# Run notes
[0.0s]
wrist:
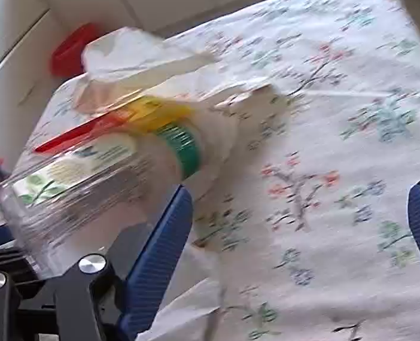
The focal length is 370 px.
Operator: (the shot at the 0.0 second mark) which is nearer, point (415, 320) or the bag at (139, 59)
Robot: point (415, 320)
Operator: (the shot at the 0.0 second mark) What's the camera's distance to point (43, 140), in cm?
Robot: 46.6 cm
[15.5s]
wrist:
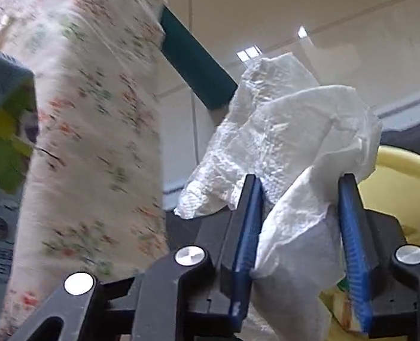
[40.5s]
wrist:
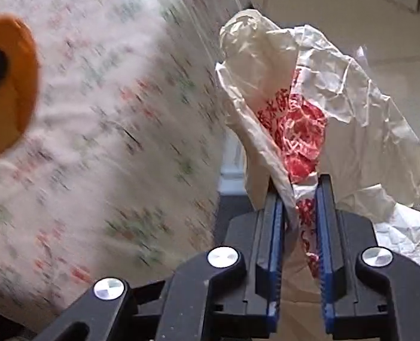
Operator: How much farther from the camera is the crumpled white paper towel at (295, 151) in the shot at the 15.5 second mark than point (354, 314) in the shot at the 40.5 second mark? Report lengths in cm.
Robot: 4.9 cm
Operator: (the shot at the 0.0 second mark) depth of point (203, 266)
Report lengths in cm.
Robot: 20.3 cm
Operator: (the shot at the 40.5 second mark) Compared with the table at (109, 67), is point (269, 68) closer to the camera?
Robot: yes
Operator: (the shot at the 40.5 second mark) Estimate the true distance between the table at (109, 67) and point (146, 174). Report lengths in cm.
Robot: 9.5 cm
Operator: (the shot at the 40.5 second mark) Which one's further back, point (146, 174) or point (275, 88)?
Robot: point (146, 174)
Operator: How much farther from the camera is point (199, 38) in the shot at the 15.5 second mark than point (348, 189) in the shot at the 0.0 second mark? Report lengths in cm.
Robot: 63.1 cm
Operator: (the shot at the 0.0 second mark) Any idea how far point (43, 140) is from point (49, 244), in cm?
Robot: 32.6 cm
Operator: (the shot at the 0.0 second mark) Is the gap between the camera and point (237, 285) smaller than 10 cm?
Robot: no
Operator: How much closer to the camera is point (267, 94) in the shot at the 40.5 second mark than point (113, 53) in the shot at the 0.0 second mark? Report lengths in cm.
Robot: 7.3 cm
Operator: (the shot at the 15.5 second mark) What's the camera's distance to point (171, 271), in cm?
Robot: 8.1 cm
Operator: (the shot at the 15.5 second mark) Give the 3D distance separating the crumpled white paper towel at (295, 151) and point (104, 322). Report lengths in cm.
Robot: 7.6 cm
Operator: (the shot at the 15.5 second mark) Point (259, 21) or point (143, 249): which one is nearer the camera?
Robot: point (143, 249)
